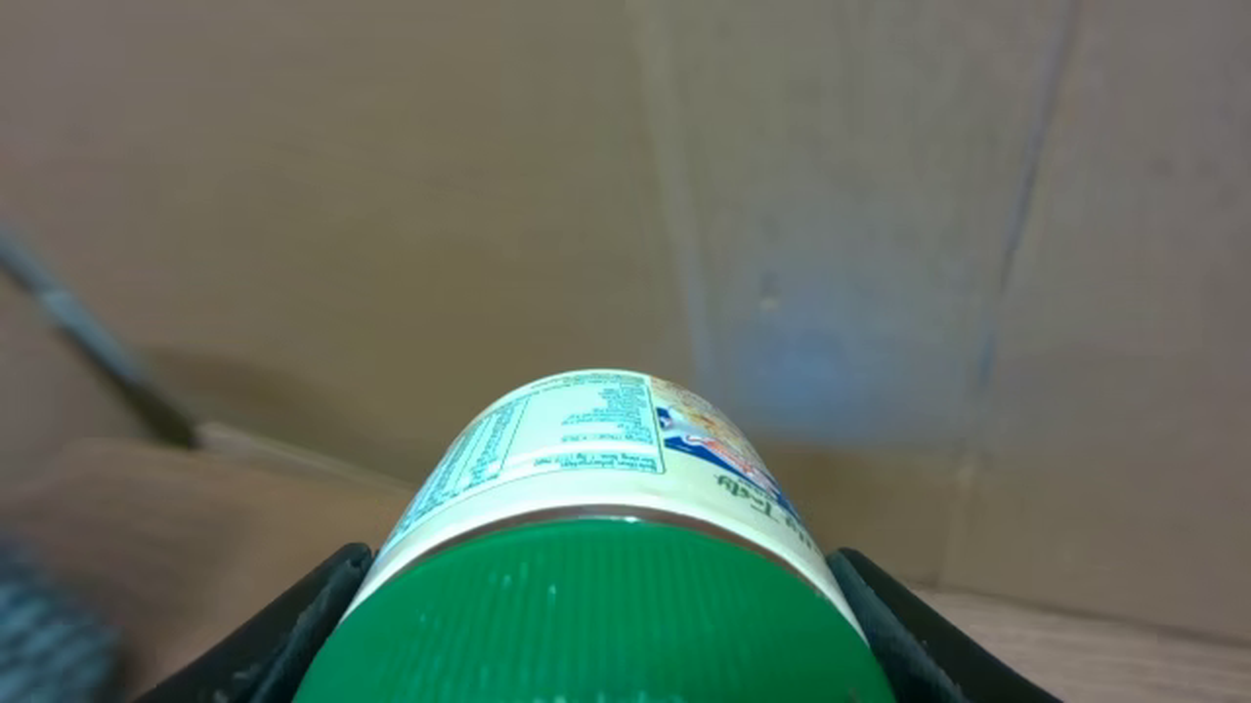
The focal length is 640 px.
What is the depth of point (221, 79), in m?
0.344
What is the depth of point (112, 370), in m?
0.686
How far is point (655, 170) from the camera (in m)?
0.276
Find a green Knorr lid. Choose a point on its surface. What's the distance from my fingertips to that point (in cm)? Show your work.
Where the fingertips would meet: at (618, 580), depth ≈ 9.5 cm
Green Knorr lid: at (567, 612), depth ≈ 6.2 cm
Forward = object depth − fingertip depth = 6.2 − 9.5 = -3.3 cm
Right of the fingertips ≈ -0.5 cm
Down from the fingertips ≈ -0.9 cm
Straight-line distance = √(forward² + right² + down²) = √((-3.3)² + (-0.5)² + (-0.9)²) = 3.5 cm
